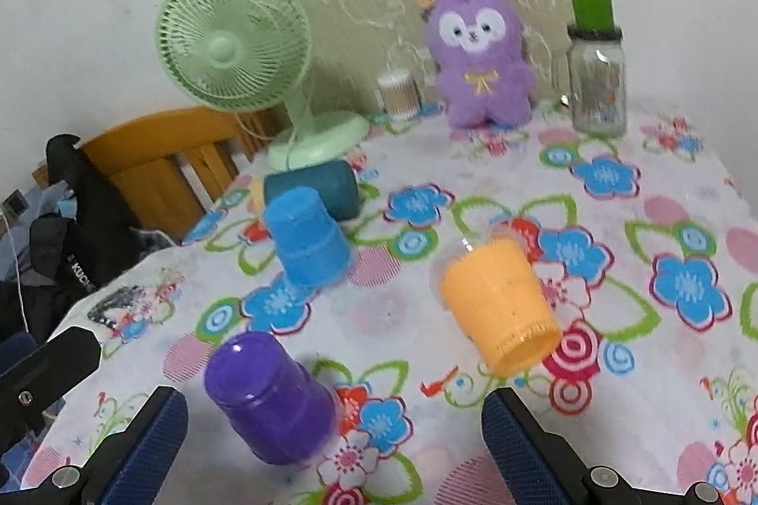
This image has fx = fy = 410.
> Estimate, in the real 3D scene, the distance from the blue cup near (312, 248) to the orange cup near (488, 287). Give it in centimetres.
approximately 16.3cm
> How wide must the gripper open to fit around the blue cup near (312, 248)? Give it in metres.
approximately 0.060m
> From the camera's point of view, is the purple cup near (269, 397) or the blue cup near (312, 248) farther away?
the blue cup
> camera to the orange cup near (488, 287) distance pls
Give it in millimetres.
approximately 239mm
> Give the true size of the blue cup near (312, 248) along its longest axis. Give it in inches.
approximately 3.6in
